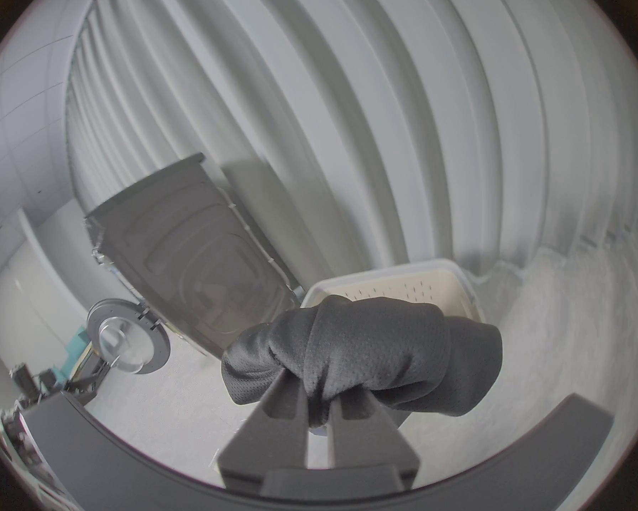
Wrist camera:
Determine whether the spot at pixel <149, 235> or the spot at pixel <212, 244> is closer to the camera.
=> The spot at pixel <149, 235>
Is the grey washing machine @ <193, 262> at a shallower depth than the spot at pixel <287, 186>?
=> Yes
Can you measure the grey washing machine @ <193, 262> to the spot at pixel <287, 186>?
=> 38.5cm
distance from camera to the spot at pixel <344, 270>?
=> 81.8cm
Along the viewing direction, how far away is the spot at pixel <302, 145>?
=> 57.3cm
